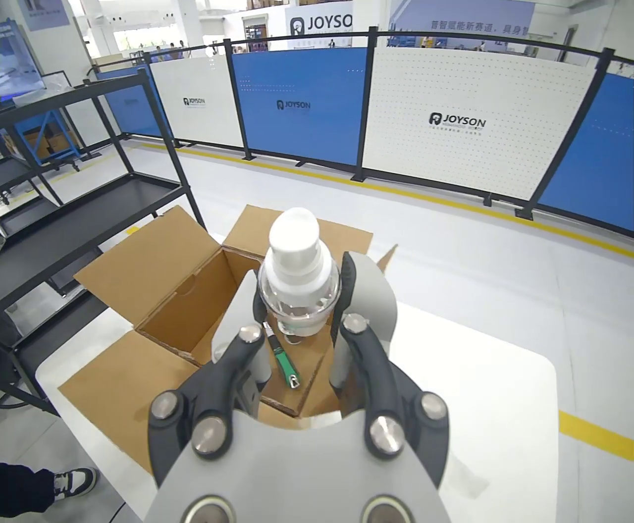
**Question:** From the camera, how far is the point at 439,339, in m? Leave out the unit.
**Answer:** 0.501

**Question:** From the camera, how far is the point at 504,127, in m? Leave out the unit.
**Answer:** 1.609

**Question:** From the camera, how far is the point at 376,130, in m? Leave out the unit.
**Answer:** 2.020

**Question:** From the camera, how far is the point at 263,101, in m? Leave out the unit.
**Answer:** 2.286

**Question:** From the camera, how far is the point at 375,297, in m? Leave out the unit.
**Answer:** 0.095

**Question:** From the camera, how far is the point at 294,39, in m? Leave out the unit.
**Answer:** 1.872

